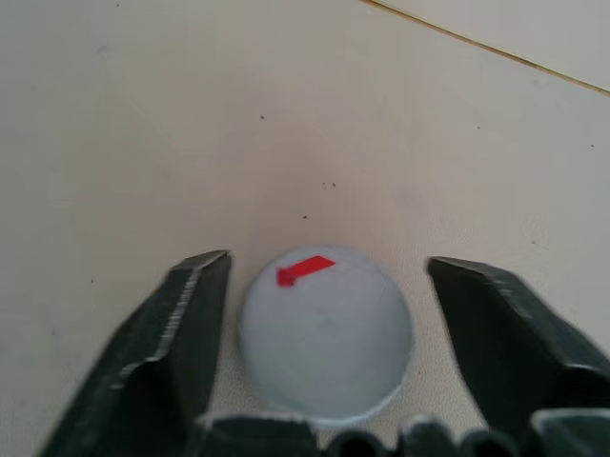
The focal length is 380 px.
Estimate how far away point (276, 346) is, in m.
0.089
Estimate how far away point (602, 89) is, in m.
0.200
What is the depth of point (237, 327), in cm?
10.0
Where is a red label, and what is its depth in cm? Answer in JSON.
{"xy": [315, 264], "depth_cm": 10.2}
